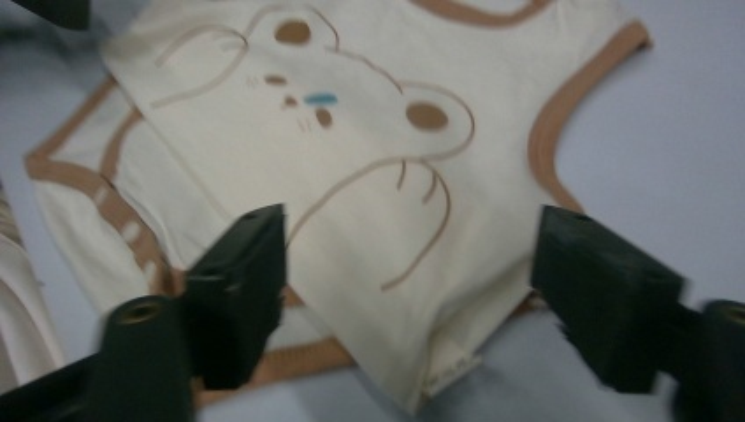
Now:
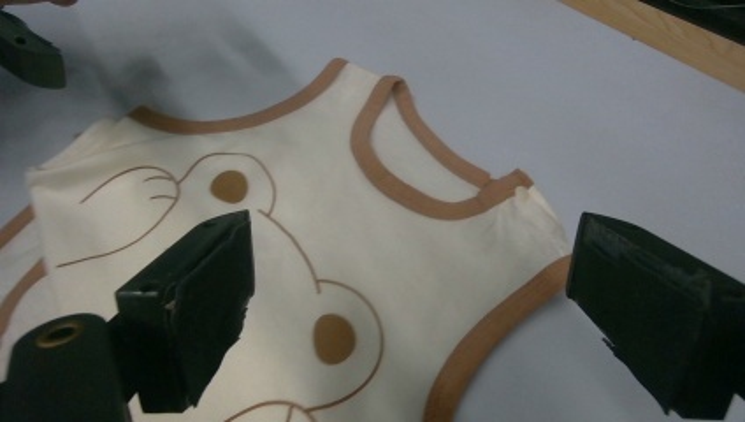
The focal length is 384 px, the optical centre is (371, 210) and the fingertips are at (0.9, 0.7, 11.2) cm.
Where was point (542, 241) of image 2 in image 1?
[608, 18]
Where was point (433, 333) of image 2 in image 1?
[517, 102]
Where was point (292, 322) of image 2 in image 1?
[383, 113]
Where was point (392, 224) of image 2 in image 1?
[455, 38]
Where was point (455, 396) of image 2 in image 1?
[553, 140]
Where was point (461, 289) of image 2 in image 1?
[535, 68]
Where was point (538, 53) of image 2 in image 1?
out of view
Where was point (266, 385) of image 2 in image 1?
[374, 151]
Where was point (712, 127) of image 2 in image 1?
out of view
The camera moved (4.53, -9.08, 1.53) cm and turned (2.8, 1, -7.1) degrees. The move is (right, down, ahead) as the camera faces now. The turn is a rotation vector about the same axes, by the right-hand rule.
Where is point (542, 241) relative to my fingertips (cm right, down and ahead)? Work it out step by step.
In image 1: (608, 18)
Lens distortion: small
Corrected for the turn = (608, 18) rotated by (-2.8, -1, 7.1) degrees = (614, 72)
Shift in y = 72 - 241 = -169 px
Pixels from centre = 72 - 210 = -138 px
Depth = (focal length * move down - pixels from centre * move ahead) / shift = (384 * (-9.08) - (-138) * 1.53) / (-169) = (-3486.72 - (-211.14)) / (-169) = -3275.58 / (-169) = 19.4 cm
Right of the camera = (x - centre x) * depth / focal length = (542 - 371) * 19.4 / 384 = 8.6 cm
Down from the camera = (y - centre y) * depth / focal length = (241 - 210) * 19.4 / 384 = 1.6 cm
From the fingertips = (right, down, depth) - fingertips = (8.6, 1.6, 19.4) - (0.9, 0.7, 11.2) = (7.7, 0.9, 8.2) cm
Between the fingers? no
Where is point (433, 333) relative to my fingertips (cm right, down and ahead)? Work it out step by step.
In image 1: (517, 102)
Lens distortion: small
Corrected for the turn = (517, 102) rotated by (-2.8, -1, 7.1) degrees = (519, 141)
Shift in y = 141 - 333 = -192 px
Pixels from centre = 141 - 210 = -69 px
Depth = (focal length * move down - pixels from centre * move ahead) / shift = (384 * (-9.08) - (-69) * 1.53) / (-192) = (-3486.72 - (-105.57)) / (-192) = -3381.15 / (-192) = 17.6 cm
Right of the camera = (x - centre x) * depth / focal length = (433 - 371) * 17.6 / 384 = 2.8 cm
Down from the camera = (y - centre y) * depth / focal length = (333 - 210) * 17.6 / 384 = 5.6 cm
From the fingertips = (right, down, depth) - fingertips = (2.8, 5.6, 17.6) - (0.9, 0.7, 11.2) = (1.9, 4.9, 6.4) cm
Between the fingers? no
